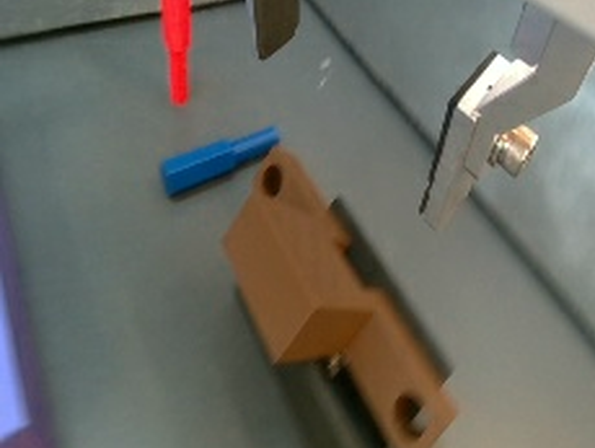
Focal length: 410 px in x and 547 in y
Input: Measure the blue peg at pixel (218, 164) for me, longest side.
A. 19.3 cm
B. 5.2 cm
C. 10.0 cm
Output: C.
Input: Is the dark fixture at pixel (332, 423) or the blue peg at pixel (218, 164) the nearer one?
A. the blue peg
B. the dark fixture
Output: B.
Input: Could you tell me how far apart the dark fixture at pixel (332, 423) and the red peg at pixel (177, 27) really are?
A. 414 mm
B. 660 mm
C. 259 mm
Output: C.
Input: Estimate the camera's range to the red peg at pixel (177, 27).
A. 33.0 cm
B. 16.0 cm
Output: A.
